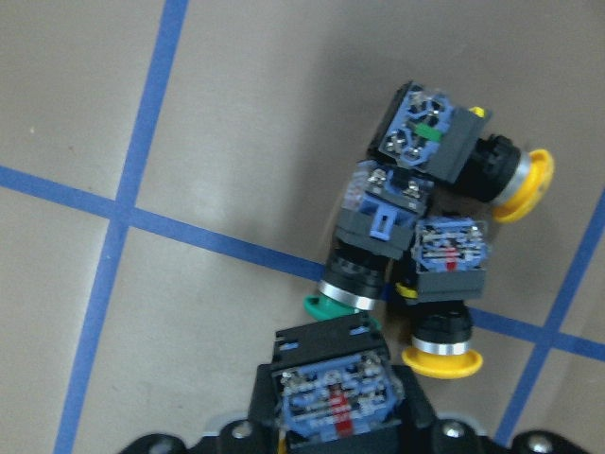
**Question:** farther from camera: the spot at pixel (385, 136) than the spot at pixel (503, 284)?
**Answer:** no

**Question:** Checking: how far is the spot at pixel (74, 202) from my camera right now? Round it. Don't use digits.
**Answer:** twenty-two centimetres

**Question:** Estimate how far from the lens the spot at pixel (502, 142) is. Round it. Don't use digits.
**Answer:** twenty centimetres

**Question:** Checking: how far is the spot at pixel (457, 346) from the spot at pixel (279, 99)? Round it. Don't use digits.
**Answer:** fifteen centimetres

